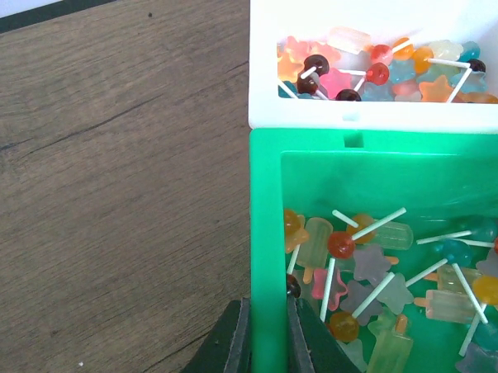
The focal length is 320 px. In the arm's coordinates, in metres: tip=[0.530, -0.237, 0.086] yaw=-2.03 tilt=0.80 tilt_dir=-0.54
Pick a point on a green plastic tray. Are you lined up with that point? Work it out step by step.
Green plastic tray: at (447, 177)
Spot straight below the gripper: (269, 318)
Error right in the image ≈ 0.073 m
Error up in the image ≈ 0.053 m
Image right, in the arm's axes = (cos(yaw), sin(yaw)) = (cos(-2.03), sin(-2.03)) = (-0.443, -0.896)
Image up, in the arm's axes = (-sin(yaw), cos(yaw)) = (0.896, -0.443)
Move = error right × image right + error up × image up = 0.073 × (-0.443, -0.896) + 0.053 × (0.896, -0.443) = (0.015, -0.089) m
Goal = tip + move = (0.530, -0.237) + (0.015, -0.089) = (0.545, -0.326) m
Length of the move = √(0.015² + (-0.089)²) = 0.090 m
Lined up (within 0.02 m)? 0.090 ≥ 0.02, so no
